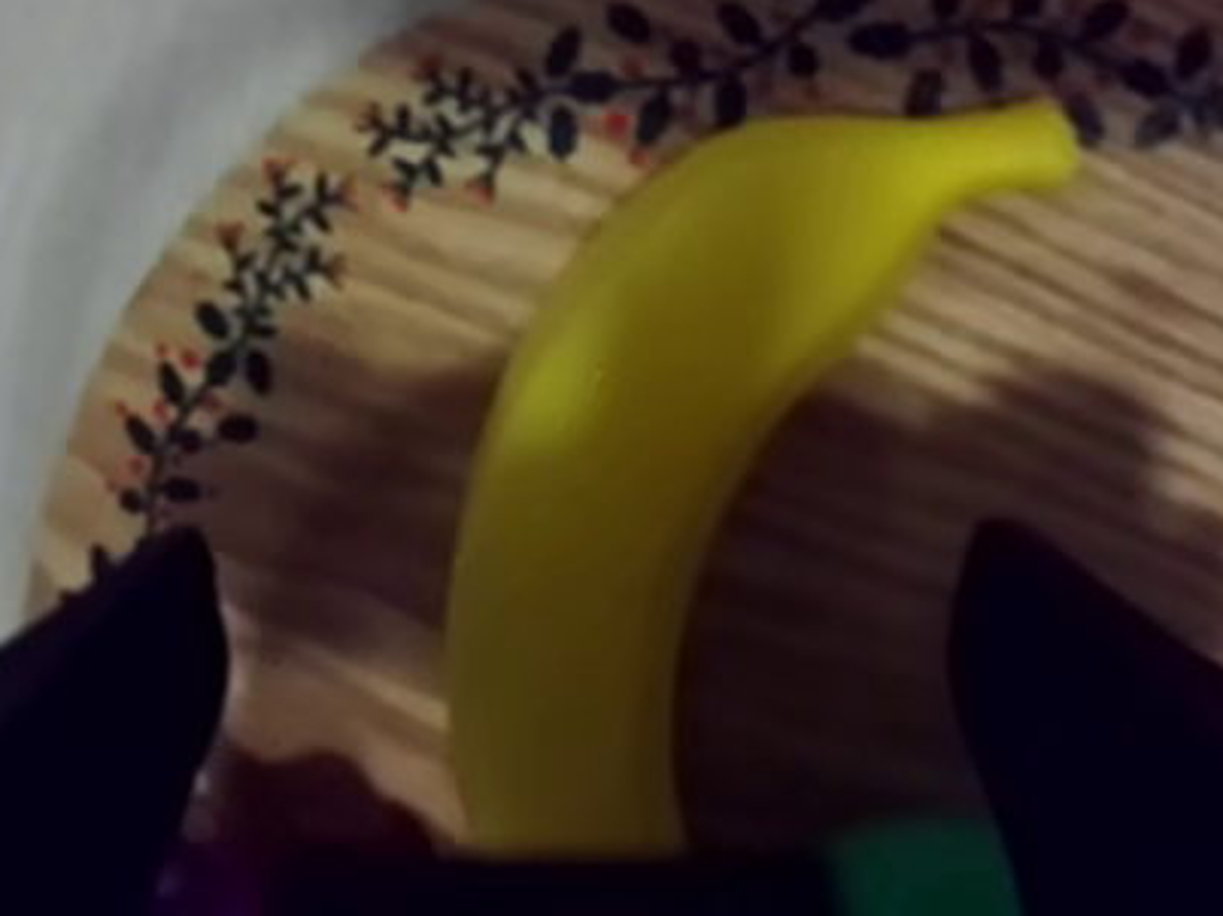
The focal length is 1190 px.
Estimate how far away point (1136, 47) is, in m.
0.15
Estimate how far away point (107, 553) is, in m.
0.19
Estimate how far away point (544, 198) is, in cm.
17.2
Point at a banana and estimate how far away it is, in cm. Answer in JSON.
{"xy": [644, 474], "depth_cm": 14.2}
